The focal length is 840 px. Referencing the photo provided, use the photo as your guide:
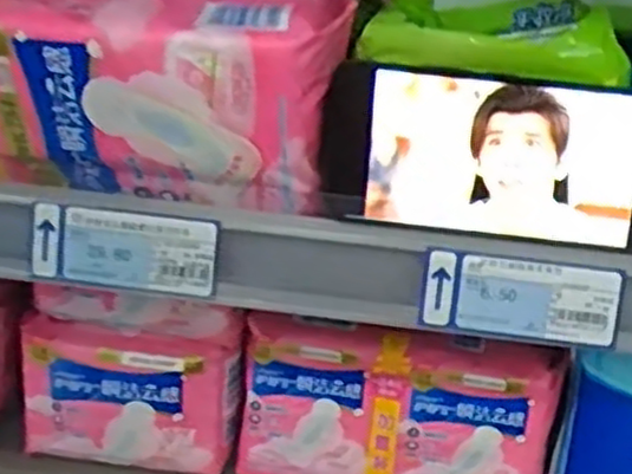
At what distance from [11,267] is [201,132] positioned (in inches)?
4.91

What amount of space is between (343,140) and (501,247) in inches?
3.63

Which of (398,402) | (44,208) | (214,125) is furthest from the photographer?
(398,402)

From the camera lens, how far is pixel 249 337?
21.28 inches

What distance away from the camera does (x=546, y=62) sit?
0.382m

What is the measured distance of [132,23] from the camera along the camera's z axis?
39.7 cm

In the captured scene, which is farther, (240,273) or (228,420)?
(228,420)

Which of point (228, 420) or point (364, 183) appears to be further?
point (228, 420)

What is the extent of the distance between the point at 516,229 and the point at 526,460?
0.182 m

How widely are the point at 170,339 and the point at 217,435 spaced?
0.072 m

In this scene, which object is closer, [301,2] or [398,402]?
[301,2]

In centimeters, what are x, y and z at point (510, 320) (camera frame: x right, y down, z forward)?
(9.5, 4.1, 40.5)

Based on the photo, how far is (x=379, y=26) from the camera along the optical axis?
397 mm

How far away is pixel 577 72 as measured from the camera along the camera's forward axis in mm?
384

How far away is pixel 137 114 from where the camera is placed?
40.1cm

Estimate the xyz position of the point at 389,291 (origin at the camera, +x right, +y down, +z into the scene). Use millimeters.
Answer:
(36, 27, 411)

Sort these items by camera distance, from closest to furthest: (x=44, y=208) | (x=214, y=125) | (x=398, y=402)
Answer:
(x=214, y=125) → (x=44, y=208) → (x=398, y=402)

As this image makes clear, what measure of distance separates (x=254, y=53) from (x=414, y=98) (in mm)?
77

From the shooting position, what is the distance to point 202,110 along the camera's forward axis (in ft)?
1.279

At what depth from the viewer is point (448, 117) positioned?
39.1 cm

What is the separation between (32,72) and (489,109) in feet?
0.682

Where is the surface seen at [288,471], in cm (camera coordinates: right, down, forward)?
(-1.7, 15.2, 55.2)

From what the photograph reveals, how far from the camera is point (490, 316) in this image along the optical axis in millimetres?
406
